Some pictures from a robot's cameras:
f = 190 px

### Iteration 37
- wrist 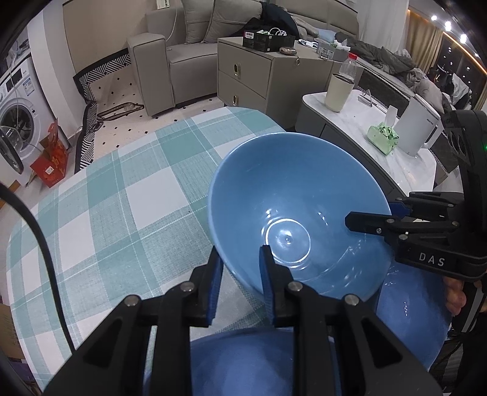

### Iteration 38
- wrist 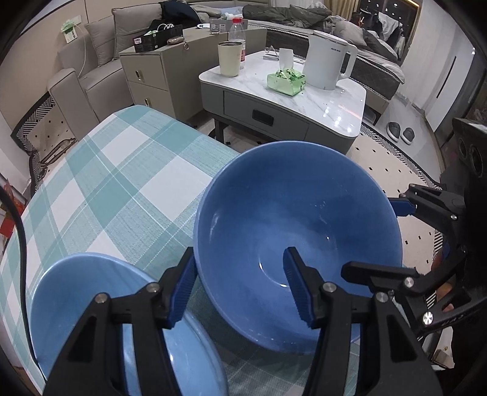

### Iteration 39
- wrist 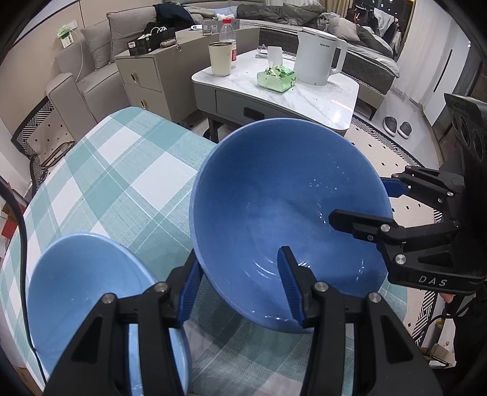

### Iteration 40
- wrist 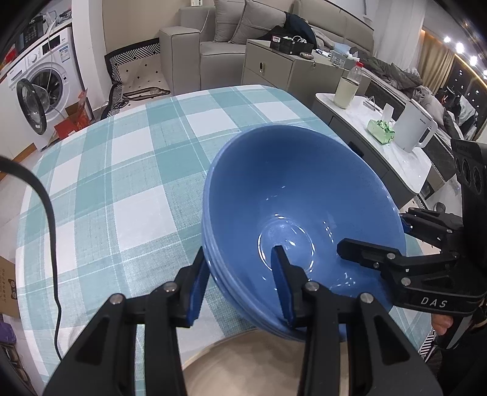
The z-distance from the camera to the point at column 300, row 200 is 19.4cm.
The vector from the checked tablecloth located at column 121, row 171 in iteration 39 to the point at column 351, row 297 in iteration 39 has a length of 32.5cm.
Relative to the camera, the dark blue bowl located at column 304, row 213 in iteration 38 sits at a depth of 19.0cm.
